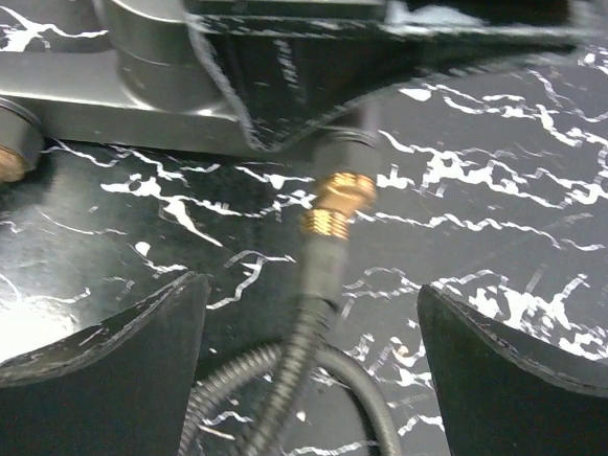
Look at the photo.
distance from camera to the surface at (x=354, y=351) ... 25 cm
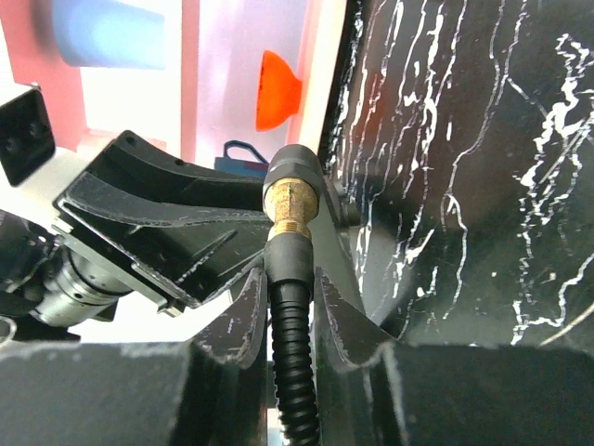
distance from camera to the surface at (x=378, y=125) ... 31 cm
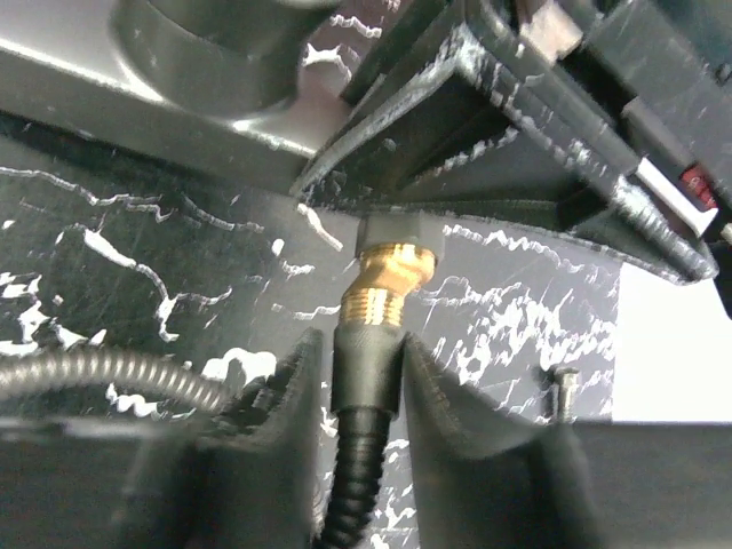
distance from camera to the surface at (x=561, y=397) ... 42 cm
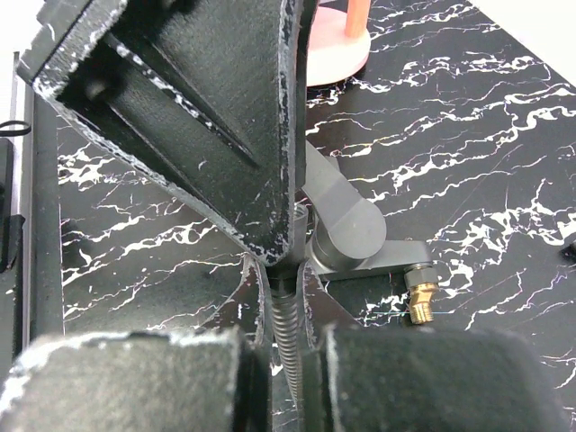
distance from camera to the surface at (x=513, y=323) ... 33 cm
